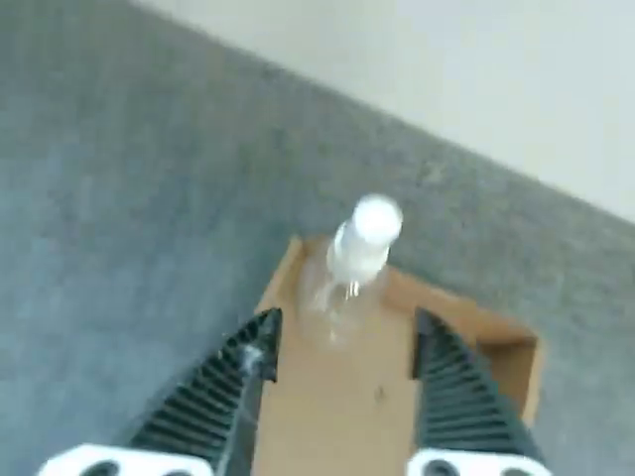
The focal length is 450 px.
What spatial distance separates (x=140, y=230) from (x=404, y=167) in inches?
7.38

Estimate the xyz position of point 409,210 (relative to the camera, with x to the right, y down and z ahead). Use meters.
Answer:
(0.057, -0.019, 0.314)

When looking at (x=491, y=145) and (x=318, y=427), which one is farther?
(x=491, y=145)

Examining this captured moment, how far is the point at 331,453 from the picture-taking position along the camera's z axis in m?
0.250

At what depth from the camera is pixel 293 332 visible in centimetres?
27.2

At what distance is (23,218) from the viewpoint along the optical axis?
287mm

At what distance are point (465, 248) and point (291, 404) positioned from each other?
15.3 cm

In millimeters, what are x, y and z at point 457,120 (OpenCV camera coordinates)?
(97, -89, 336)

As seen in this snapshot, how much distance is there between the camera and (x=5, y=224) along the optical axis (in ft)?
0.933

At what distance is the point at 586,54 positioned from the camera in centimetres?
25.7

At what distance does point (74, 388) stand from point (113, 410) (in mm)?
26

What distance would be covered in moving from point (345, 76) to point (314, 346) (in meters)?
0.208

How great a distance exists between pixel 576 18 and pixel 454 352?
0.229 m

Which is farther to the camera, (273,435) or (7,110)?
(7,110)

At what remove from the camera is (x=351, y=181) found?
1.046 feet

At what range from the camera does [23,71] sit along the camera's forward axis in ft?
1.086

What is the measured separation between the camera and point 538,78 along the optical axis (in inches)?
11.14

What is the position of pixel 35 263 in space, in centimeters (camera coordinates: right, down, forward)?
(-18.1, 1.5, 27.6)

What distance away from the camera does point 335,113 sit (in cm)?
34.1

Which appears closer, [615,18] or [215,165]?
[615,18]

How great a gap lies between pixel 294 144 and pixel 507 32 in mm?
154
